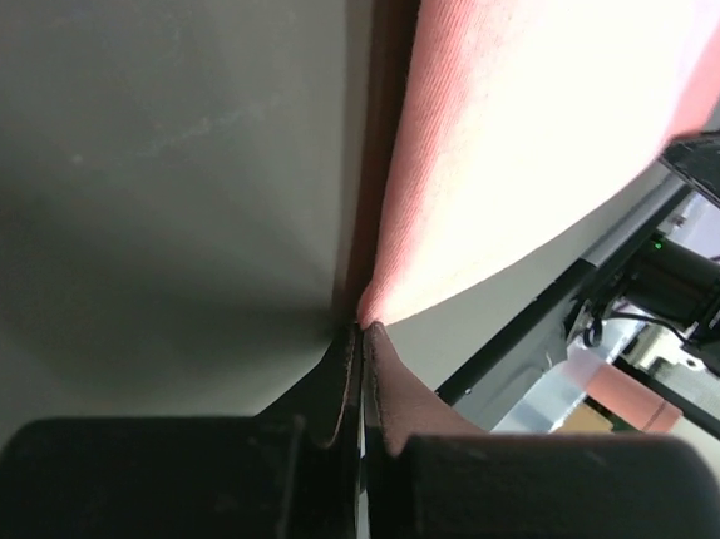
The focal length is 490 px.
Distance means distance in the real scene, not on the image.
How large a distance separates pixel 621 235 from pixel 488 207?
27.2 centimetres

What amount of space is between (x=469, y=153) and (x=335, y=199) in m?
0.042

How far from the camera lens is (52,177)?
0.066 m

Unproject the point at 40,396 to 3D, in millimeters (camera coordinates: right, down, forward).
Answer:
(-56, 22, 84)

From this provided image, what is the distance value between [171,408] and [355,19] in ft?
0.297

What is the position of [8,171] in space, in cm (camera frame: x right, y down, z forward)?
(-4.5, -1.3, 6.2)

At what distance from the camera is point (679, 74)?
22.1cm

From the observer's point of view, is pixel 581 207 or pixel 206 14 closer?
pixel 206 14

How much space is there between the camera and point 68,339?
8.2cm

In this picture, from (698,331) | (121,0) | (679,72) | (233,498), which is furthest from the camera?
(698,331)

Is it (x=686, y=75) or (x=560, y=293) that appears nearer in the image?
(x=686, y=75)

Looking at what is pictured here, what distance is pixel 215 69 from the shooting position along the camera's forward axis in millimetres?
74

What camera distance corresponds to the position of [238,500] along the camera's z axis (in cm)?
3.1

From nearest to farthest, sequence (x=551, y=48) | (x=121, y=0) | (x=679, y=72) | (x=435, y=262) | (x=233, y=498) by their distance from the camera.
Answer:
(x=233, y=498) < (x=121, y=0) < (x=551, y=48) < (x=435, y=262) < (x=679, y=72)

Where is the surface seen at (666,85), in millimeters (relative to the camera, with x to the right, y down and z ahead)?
(138, -83, 218)

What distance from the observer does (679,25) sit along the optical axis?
7.26 inches

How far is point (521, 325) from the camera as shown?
1.047ft

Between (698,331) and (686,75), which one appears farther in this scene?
(698,331)

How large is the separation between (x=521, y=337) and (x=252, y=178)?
0.269 meters

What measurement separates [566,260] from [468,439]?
297 millimetres

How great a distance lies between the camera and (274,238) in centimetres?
10.5

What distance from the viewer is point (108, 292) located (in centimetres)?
8.3

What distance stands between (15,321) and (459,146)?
0.101 metres
